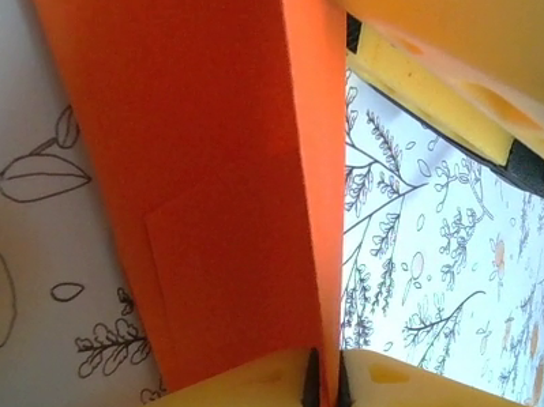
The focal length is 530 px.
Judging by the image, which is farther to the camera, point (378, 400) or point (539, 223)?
point (539, 223)

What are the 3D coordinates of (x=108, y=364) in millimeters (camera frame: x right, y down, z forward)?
(-24, 24, 83)

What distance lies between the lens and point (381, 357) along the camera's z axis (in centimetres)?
8.3

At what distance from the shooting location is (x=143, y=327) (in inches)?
3.44

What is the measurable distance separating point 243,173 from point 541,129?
42 millimetres

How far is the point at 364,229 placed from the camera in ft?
0.460

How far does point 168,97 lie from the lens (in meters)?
0.075

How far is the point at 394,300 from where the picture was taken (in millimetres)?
158

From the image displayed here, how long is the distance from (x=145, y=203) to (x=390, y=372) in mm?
44

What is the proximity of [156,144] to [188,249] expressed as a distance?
0.68 inches

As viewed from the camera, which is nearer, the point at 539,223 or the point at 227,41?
the point at 227,41

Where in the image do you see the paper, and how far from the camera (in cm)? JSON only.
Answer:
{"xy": [206, 123], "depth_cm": 7.7}

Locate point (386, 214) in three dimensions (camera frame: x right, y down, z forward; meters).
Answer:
(0.033, 0.003, 0.149)

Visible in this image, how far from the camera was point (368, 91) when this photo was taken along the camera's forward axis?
0.445ft

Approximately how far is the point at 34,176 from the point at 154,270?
0.073 ft

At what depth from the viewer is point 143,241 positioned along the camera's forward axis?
0.267 feet

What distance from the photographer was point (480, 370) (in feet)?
0.757

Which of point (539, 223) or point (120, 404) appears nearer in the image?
point (120, 404)
